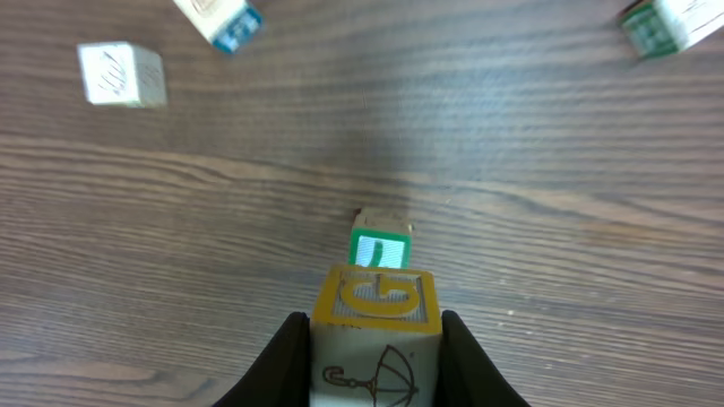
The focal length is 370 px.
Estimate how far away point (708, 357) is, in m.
0.240
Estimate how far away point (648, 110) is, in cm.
21.4
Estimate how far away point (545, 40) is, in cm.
21.1
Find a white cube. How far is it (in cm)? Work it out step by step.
Position in the image: (121, 68)
Edges: (122, 42), (122, 104)
Size in pixels = 104 - 42 = 62 px
True size ≈ 3.3 cm
Distance from the camera = focal length · true size / size in pixels = 370 · 3.3 / 62 = 19.7 cm
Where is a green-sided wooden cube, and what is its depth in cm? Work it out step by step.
Position in the image: (380, 242)
Edges: (351, 235), (410, 241)
Size in pixels = √((410 - 351)² + (241 - 235)²) = 59 px
True size ≈ 2.9 cm
Distance from the camera = focal length · true size / size in pixels = 370 · 2.9 / 59 = 18.2 cm
